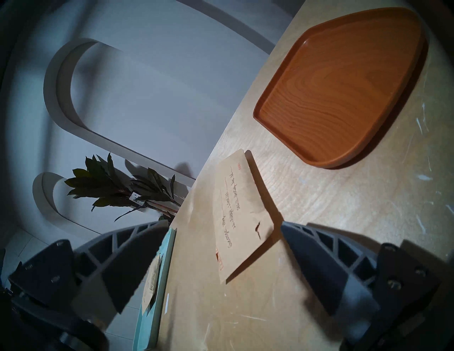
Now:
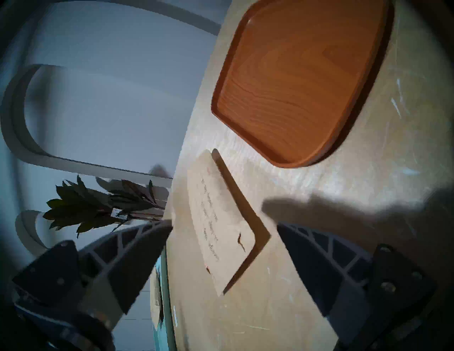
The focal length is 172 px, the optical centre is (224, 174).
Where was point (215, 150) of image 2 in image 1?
[248, 151]
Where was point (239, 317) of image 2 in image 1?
[237, 307]
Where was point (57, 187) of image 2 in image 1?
[87, 159]
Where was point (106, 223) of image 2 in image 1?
[122, 204]
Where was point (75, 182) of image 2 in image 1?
[105, 159]
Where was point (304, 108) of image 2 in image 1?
[343, 119]
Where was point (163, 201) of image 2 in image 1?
[180, 197]
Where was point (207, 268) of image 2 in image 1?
[217, 254]
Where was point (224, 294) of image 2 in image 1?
[227, 282]
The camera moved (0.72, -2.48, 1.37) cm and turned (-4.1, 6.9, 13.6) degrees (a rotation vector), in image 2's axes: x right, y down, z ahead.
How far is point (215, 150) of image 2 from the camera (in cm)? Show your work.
In image 1: (248, 151)
Lens distortion: small
With the camera's turn undone = (248, 151) rotated by (4.1, -6.9, -13.6) degrees = (220, 136)
Shift in y = 136 - 150 = -14 px
Pixels from centre = 136 - 174 = -38 px
Depth = (focal length * move down - pixels from centre * move ahead) / shift = (172 * (-2.48) - (-38) * 1.37) / (-14) = (-426.56 - (-52.06)) / (-14) = -374.5 / (-14) = 26.8 cm
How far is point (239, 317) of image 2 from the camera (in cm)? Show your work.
In image 1: (237, 307)
Lens distortion: too large to triangulate
Depth by eye: about 14.4 cm
